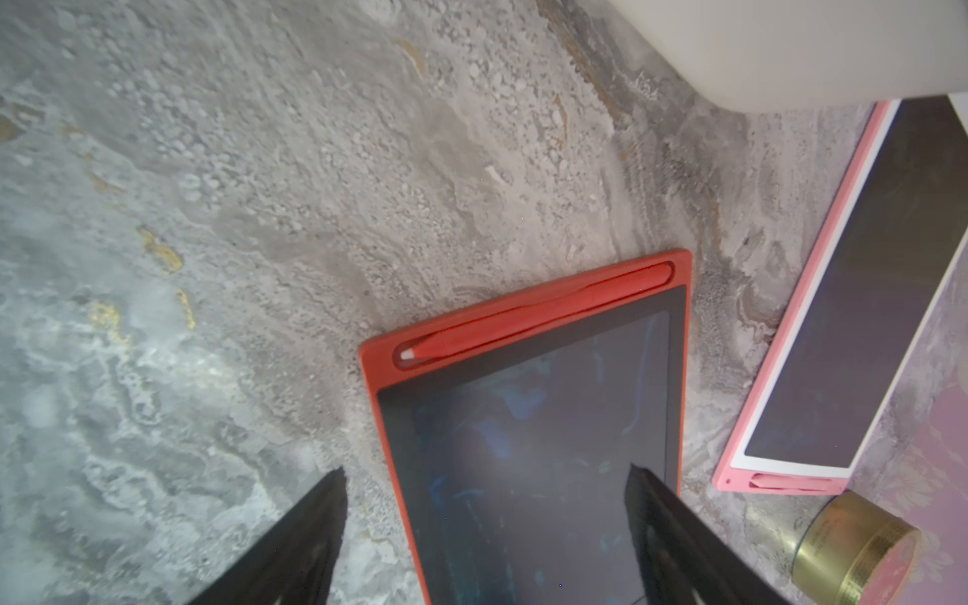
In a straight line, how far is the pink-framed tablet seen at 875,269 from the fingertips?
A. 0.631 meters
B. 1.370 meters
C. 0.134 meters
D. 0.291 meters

D.

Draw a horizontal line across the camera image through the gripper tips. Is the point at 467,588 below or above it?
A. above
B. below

B.

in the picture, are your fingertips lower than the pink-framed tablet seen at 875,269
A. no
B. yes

B.

